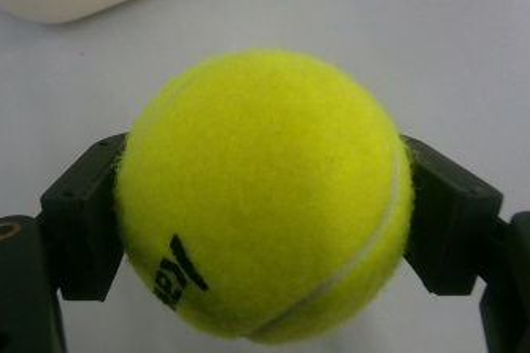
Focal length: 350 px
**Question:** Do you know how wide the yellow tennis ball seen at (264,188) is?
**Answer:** 63 mm

